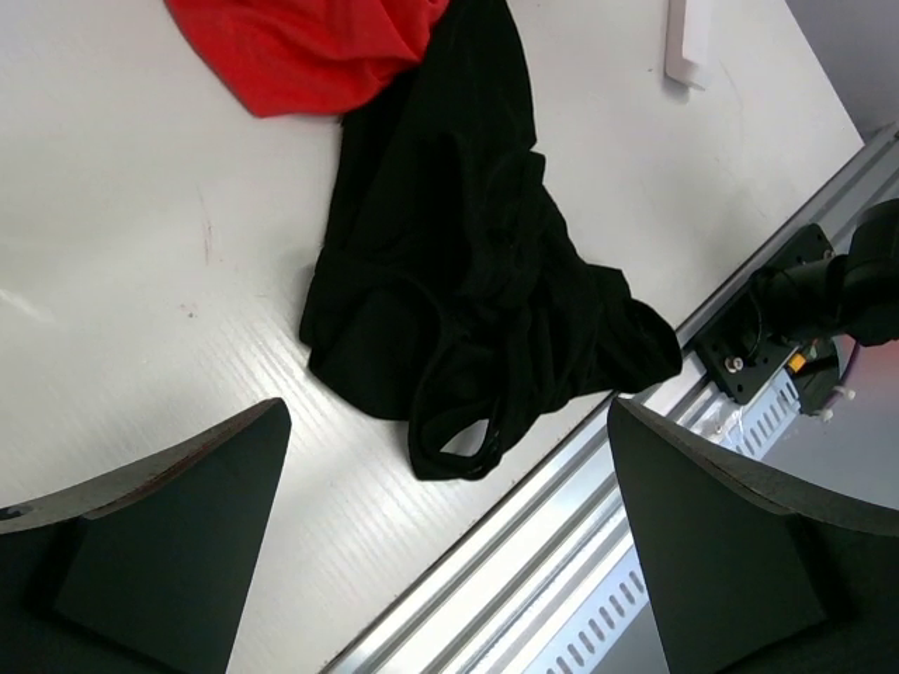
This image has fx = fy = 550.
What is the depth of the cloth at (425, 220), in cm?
33.8
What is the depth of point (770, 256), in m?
0.490
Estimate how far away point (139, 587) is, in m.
0.080
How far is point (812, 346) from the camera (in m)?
0.497
